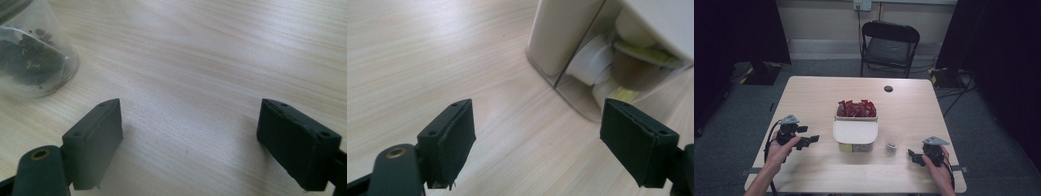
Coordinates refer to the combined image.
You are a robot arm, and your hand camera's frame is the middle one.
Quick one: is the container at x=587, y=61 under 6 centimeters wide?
yes
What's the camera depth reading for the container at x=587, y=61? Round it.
17 centimeters
